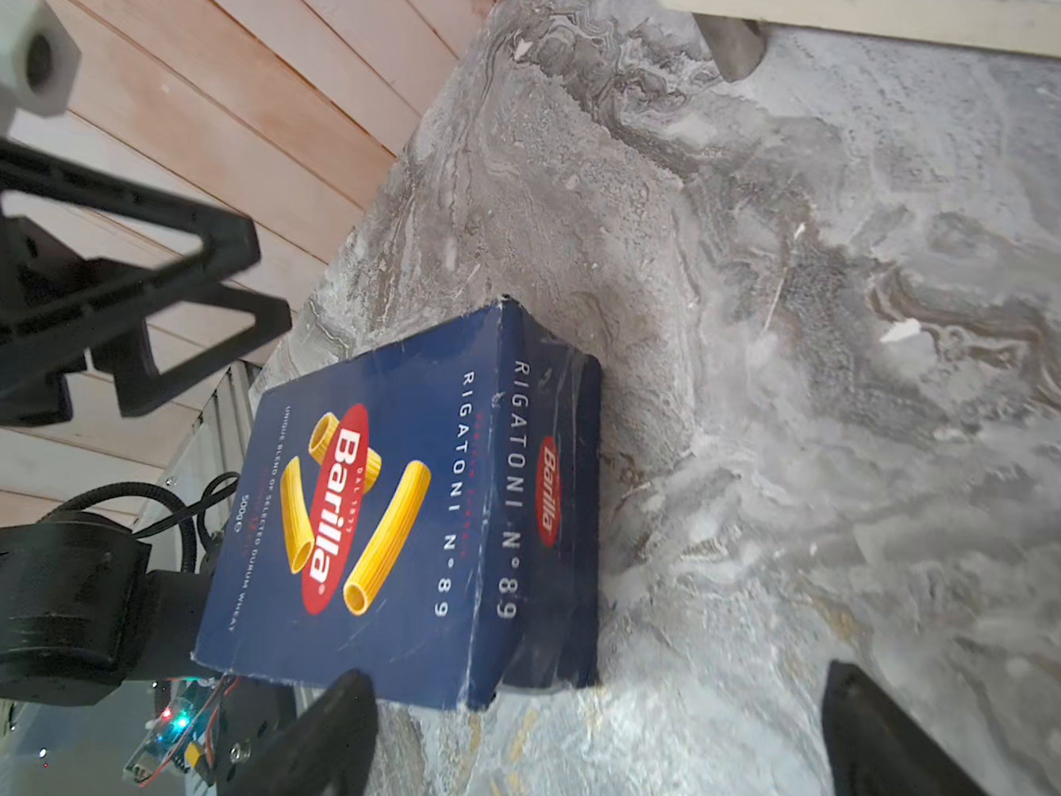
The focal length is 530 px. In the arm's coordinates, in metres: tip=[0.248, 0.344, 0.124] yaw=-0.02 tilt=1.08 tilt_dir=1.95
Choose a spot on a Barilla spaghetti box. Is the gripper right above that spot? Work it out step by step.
Barilla spaghetti box: at (409, 559)
Spot straight below the gripper: (781, 691)
Error right in the picture ~ -0.113 m
Error up in the picture ~ 0.043 m
Picture right, in the arm's axes = (cos(yaw), sin(yaw)) = (cos(-0.02), sin(-0.02)) = (1.000, -0.020)
Picture up, in the arm's axes = (-sin(yaw), cos(yaw)) = (0.020, 1.000)
Move = error right * picture right + error up * picture up = -0.113 * (1.000, -0.020) + 0.043 * (0.020, 1.000) = (-0.112, 0.045) m
New position = tip + move = (0.248, 0.344) + (-0.112, 0.045) = (0.136, 0.389) m
Distance to move = sqrt((-0.112)**2 + 0.045**2) = 0.121 m
Lined up (within 0.02 m)? 0.121 >= 0.02, so no
